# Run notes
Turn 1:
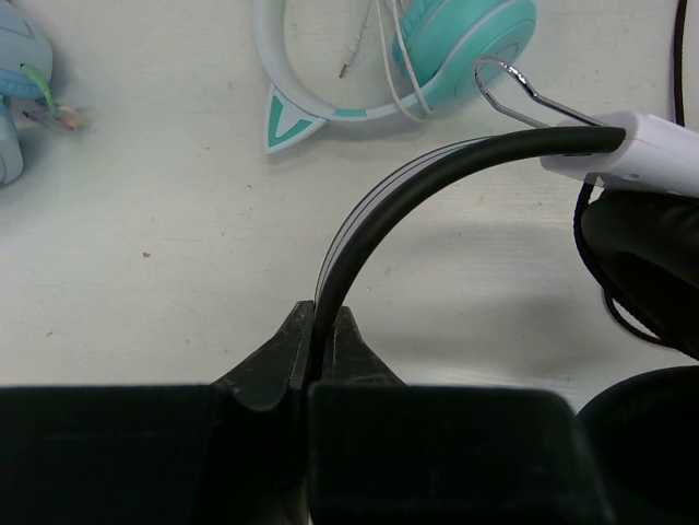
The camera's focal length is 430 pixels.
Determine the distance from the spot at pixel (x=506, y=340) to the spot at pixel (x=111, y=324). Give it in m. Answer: 0.318 meters
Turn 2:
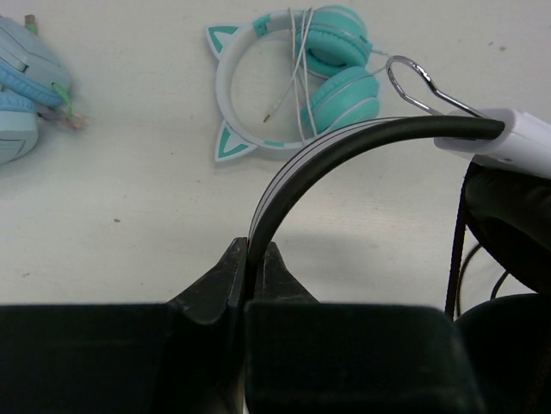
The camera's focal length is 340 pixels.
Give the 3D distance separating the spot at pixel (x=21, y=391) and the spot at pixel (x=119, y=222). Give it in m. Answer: 0.398 meters
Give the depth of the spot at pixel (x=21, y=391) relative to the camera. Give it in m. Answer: 0.030 meters
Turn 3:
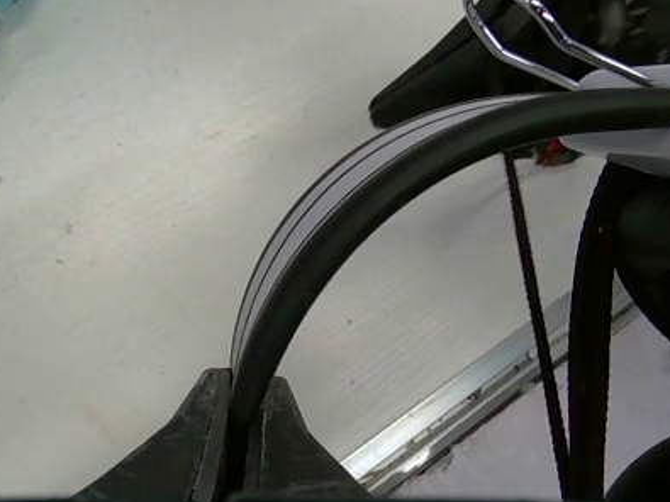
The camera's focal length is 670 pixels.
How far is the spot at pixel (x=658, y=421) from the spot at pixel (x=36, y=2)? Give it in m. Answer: 0.497 meters
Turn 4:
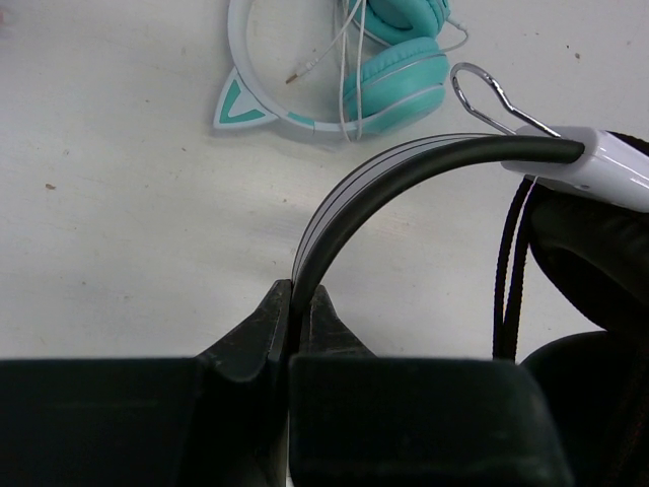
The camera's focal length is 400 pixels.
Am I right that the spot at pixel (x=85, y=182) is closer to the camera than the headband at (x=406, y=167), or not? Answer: No
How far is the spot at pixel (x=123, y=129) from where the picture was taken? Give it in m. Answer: 0.320 meters
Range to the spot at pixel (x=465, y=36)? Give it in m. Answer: 0.394 meters
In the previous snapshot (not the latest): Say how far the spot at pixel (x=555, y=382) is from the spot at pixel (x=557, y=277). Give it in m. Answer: 0.073 meters
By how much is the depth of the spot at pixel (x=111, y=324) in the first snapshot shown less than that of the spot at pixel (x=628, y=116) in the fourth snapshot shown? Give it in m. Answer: 0.084 meters
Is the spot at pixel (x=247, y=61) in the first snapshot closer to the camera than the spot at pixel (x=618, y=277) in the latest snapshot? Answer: No
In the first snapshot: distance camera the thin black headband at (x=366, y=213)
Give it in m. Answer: 0.119 meters
